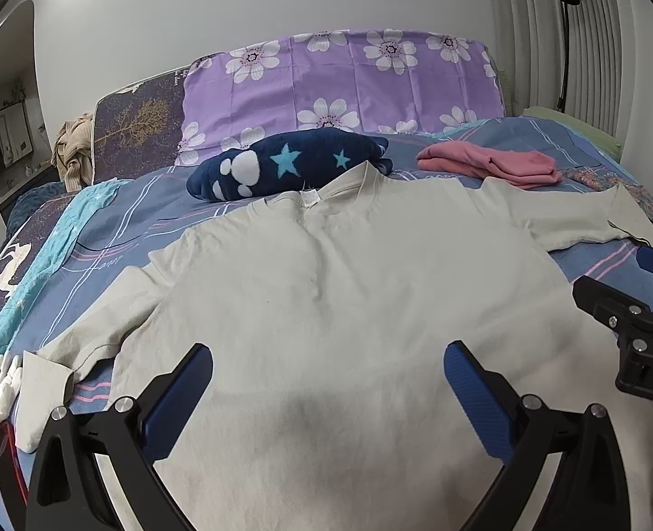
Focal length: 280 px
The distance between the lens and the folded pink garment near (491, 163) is 341 mm.
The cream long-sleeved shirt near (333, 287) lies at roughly 244 mm from the camera.
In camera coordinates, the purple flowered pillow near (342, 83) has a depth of 946 mm.
